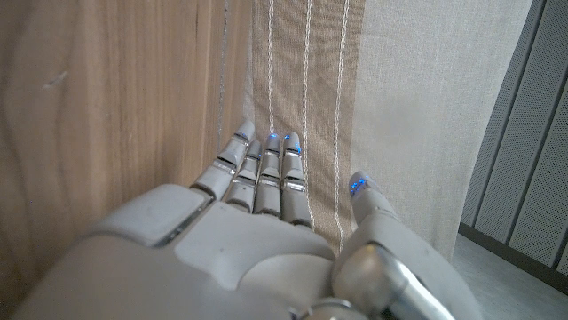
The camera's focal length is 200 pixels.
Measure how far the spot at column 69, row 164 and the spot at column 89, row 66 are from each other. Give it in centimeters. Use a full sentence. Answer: The direct distance between the spot at column 69, row 164 and the spot at column 89, row 66 works out to 4.6 centimeters.
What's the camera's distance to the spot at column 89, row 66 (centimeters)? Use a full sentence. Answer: The camera sees the spot at column 89, row 66 at a depth of 9.9 centimeters.
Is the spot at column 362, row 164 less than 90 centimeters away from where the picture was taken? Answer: yes
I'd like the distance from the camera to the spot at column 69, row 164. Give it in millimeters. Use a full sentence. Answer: The depth of the spot at column 69, row 164 is 95 millimeters.
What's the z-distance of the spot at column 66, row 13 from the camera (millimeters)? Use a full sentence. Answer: The spot at column 66, row 13 sits 86 millimeters from the camera.
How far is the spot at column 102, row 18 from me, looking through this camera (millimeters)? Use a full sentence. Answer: The spot at column 102, row 18 lies at roughly 103 millimeters from the camera.
